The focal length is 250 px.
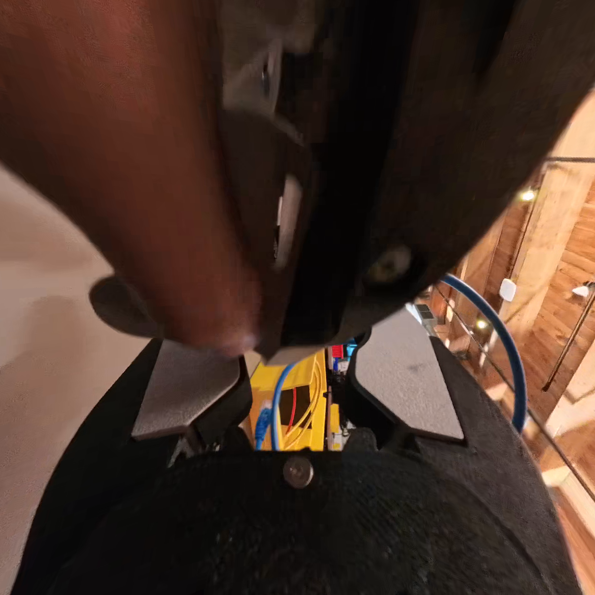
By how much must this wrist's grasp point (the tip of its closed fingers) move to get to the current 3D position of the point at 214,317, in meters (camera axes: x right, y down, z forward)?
(-0.016, 0.012, -0.096)

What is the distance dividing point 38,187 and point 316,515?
2.60 inches

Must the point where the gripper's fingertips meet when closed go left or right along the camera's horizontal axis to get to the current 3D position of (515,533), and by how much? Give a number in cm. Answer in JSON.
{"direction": "right", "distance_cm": 3.9}

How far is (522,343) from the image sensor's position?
11.724 ft

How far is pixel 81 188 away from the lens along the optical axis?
0.030m

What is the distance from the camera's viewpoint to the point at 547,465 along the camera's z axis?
2923mm

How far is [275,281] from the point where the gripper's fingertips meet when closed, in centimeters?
9.3

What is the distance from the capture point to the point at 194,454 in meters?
0.065

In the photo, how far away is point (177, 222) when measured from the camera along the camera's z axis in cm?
3.5

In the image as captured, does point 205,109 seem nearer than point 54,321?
Yes

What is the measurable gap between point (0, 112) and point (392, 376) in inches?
3.43

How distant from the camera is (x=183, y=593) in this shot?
1.45 inches

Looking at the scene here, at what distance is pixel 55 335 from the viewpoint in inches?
5.09

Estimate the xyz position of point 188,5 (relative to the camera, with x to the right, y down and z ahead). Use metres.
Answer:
(-0.012, -0.033, 0.028)

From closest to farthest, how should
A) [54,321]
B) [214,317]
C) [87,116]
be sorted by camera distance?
[87,116], [214,317], [54,321]

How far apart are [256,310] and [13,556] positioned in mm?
169

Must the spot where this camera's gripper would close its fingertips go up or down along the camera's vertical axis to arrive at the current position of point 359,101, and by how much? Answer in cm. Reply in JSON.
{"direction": "up", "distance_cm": 1.7}

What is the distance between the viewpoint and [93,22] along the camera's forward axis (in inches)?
0.95

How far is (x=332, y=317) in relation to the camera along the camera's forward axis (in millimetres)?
53

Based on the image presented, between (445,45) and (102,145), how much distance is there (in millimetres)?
39

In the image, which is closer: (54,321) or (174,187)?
(174,187)

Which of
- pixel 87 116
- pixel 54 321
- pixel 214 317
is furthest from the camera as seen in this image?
pixel 54 321

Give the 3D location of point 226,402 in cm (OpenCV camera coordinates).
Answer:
(-1.9, 2.8, 6.8)

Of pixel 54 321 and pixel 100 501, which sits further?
pixel 54 321

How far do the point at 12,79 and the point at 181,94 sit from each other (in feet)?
0.050

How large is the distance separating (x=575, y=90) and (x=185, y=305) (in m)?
0.056

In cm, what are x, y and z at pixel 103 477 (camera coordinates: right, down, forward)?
(-4.1, 3.8, 5.2)
